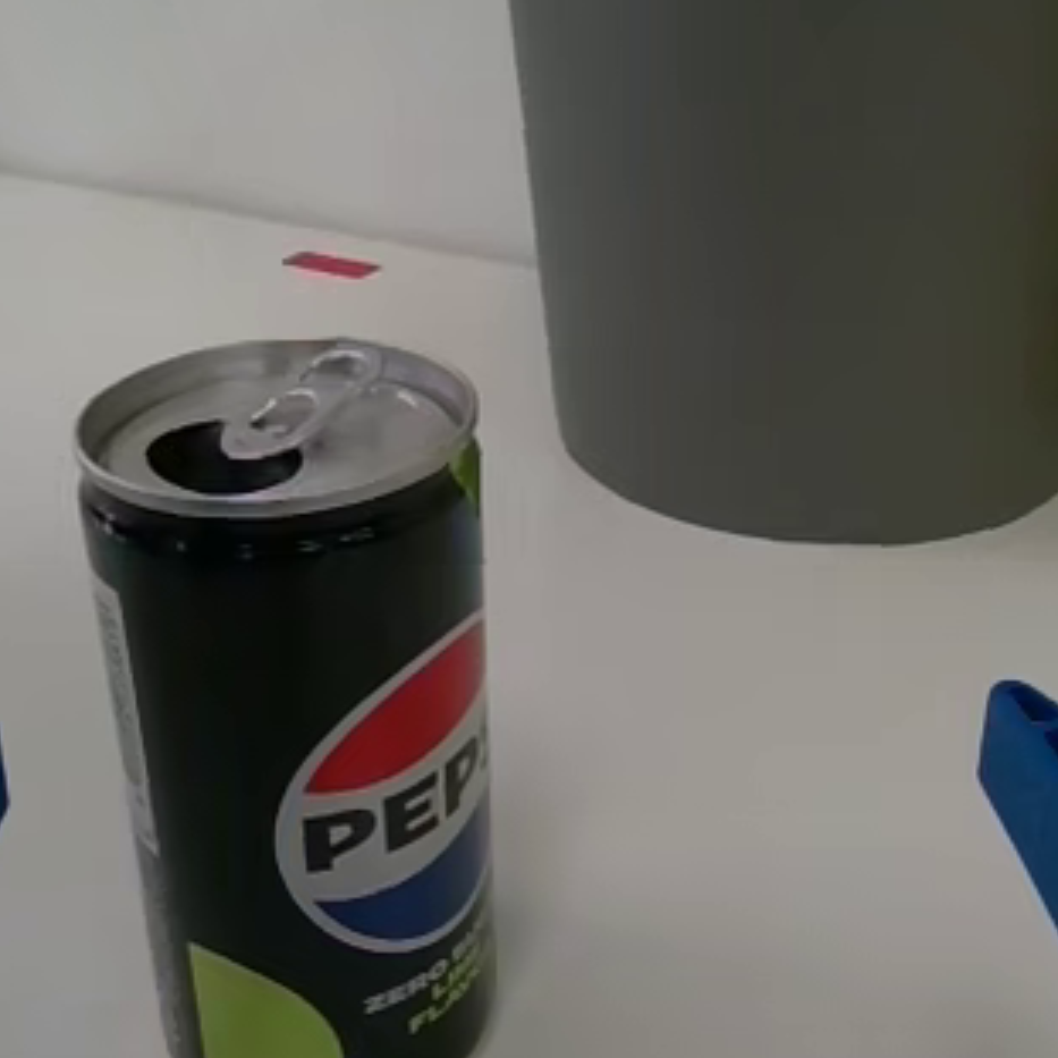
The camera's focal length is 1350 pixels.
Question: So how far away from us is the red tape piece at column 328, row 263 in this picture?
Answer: 22.9in.

